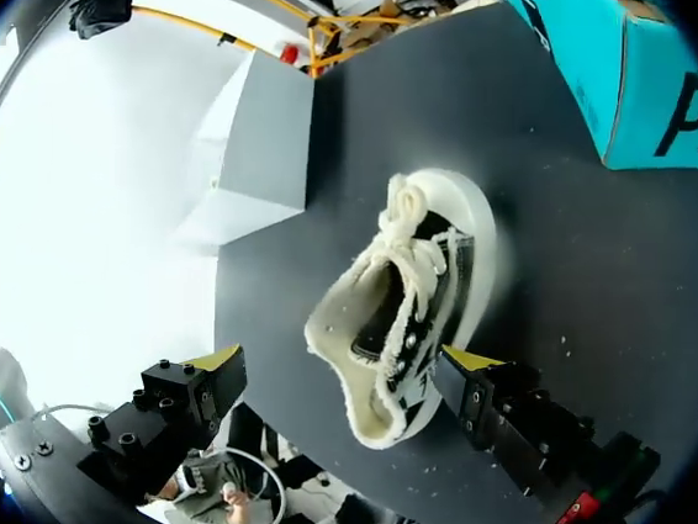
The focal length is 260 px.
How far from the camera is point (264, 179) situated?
1.117 feet

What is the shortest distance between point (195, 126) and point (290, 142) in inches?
57.13

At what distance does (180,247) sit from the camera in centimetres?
129.7

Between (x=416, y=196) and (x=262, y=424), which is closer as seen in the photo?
(x=416, y=196)

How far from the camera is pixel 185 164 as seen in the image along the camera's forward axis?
128.5 cm

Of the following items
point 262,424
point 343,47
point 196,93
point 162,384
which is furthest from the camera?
point 343,47

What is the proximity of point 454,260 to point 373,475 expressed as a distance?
0.283 metres

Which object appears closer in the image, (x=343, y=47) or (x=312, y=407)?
(x=312, y=407)

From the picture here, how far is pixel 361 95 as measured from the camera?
12.96 inches

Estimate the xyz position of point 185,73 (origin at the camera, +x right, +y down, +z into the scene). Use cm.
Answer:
(-111.6, -130.0, 117.2)

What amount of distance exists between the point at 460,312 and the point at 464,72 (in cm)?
26.3

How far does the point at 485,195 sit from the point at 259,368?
46.1cm

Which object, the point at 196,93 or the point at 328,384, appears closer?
the point at 328,384

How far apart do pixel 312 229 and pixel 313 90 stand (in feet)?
0.945

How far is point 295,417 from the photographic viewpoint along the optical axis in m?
0.361

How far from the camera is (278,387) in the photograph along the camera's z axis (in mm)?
399

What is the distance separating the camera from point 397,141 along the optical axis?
28.0cm

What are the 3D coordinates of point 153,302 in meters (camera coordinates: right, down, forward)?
(-1.113, 0.236, 1.173)

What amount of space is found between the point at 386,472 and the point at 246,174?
423mm

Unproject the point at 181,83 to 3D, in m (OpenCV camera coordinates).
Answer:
(-1.114, -1.201, 1.169)

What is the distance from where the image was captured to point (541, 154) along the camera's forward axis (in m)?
0.168

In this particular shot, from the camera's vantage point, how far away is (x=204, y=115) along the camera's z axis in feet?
4.360

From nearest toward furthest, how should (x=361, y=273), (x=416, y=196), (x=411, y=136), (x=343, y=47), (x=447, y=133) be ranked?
(x=416, y=196)
(x=361, y=273)
(x=447, y=133)
(x=411, y=136)
(x=343, y=47)
